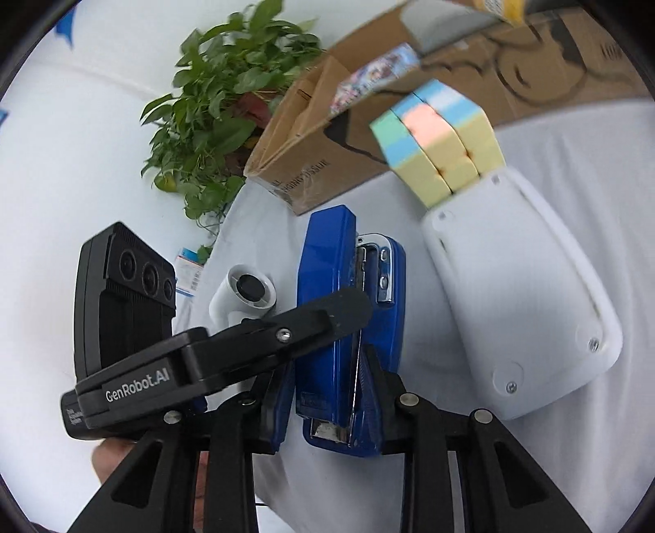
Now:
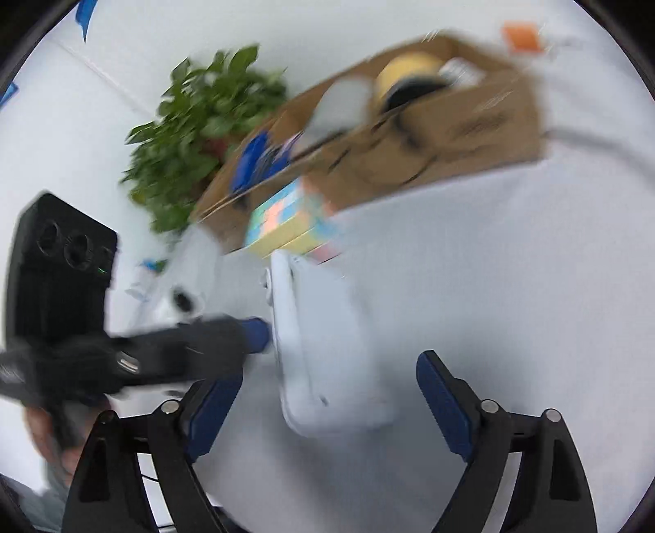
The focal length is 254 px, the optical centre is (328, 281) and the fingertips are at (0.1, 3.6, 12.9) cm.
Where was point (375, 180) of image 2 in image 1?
[525, 94]
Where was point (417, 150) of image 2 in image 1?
[575, 61]
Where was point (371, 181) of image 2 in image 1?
[521, 94]
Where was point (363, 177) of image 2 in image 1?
[512, 88]
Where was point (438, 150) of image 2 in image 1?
[589, 66]
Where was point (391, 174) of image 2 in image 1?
[549, 86]
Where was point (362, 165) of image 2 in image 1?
[514, 72]
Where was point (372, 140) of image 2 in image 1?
[529, 42]
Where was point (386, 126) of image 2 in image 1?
[544, 29]
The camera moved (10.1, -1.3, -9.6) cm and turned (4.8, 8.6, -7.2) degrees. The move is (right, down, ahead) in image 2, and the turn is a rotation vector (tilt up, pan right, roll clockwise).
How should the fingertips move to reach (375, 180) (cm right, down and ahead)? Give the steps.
In image 1: (525, 94)
Lens distortion: too large to triangulate
Depth by eye ≈ 22.3 cm
Right of the camera ≈ 4.5 cm
Down from the camera ≈ -9.5 cm
Offset = (right, down, depth) - fingertips = (4.5, -9.5, 22.3) - (0.1, 3.6, 12.9) = (4.4, -13.1, 9.4) cm
Would the fingertips close on that exact spot? no
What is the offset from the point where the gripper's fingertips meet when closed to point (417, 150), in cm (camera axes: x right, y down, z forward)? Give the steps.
In image 1: (575, 61)
Lens distortion: too large to triangulate
Depth by eye ≈ 18.6 cm
Right of the camera ≈ 7.6 cm
Down from the camera ≈ -11.2 cm
Offset = (right, down, depth) - fingertips = (7.6, -11.2, 18.6) - (0.1, 3.6, 12.9) = (7.5, -14.8, 5.7) cm
Would the fingertips close on that exact spot? no
